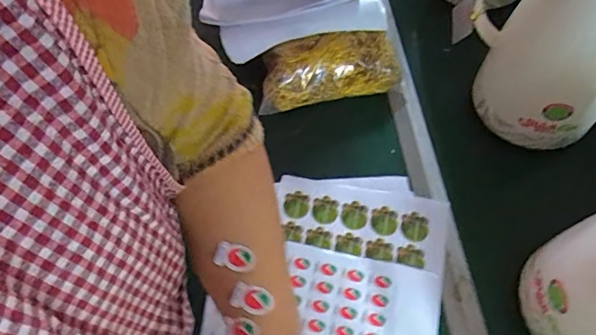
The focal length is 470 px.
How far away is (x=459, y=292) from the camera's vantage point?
0.55 metres

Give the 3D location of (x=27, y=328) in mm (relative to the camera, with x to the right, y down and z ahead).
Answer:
(-122, 73, 210)

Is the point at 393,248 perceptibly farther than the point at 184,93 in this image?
Yes

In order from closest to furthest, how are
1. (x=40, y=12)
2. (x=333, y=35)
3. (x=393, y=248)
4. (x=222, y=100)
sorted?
1. (x=40, y=12)
2. (x=222, y=100)
3. (x=393, y=248)
4. (x=333, y=35)

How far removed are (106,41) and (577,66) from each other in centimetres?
50.7

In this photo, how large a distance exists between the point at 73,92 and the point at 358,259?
0.42 meters

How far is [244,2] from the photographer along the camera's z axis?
64.3 centimetres

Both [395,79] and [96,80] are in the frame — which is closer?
[96,80]

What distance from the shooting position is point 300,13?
63.4cm

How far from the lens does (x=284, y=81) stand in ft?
2.04

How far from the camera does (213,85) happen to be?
0.35m

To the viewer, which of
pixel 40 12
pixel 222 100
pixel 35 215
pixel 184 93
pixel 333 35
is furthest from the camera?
pixel 333 35

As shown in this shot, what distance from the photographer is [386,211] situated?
59.5 cm

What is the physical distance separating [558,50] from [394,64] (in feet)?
0.66

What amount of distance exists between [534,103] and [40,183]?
1.810ft

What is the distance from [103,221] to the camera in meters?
0.26

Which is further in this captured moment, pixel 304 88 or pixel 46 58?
pixel 304 88

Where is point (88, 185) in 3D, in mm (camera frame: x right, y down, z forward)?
(-112, 10, 249)

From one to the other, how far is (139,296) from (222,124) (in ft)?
0.46

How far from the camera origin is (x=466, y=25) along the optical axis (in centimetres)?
62.6

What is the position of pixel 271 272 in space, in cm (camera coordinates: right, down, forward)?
(-2.1, 8.2, 36.4)

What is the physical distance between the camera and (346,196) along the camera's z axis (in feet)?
1.99

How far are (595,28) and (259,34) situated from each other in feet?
1.30
